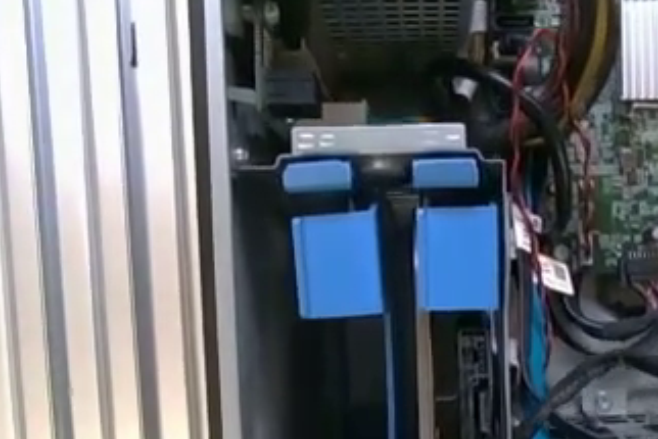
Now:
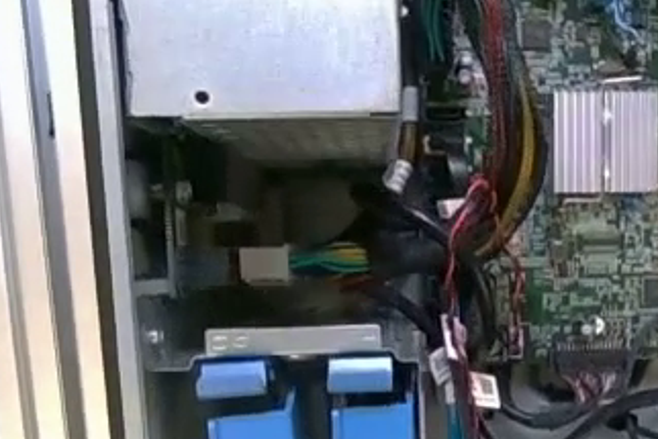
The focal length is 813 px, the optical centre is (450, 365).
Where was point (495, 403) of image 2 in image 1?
[568, 292]
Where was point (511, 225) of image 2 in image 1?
[586, 99]
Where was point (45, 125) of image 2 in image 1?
[129, 46]
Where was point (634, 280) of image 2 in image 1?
out of view
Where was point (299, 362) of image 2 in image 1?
[382, 175]
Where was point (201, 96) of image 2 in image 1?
out of view
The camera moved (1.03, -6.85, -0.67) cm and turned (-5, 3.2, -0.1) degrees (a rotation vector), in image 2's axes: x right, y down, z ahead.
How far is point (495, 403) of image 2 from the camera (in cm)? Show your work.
Match in image 1: (568, 292)
Lens distortion: small
Corrected for the turn = (568, 292) rotated by (5, -3.2, 0.1) degrees = (523, 221)
Shift in y = 221 - 403 = -182 px
Pixels from centre = 221 - 365 = -144 px
Depth = (focal length · move down - pixels from centre · move ahead) / shift = (813 · (-6.85) - (-144) · (-0.67)) / (-182) = (-5569.05 - 96.48) / (-182) = -5665.53 / (-182) = 31.1 cm
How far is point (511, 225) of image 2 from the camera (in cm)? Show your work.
Match in image 1: (586, 99)
Lens distortion: small
Corrected for the turn = (586, 99) rotated by (5, -3.2, 0.1) degrees = (544, 21)
Shift in y = 21 - 225 = -204 px
Pixels from centre = 21 - 365 = -344 px
Depth = (focal length · move down - pixels from centre · move ahead) / shift = (813 · (-6.85) - (-344) · (-0.67)) / (-204) = (-5569.05 - 230.48) / (-204) = -5799.53 / (-204) = 28.4 cm
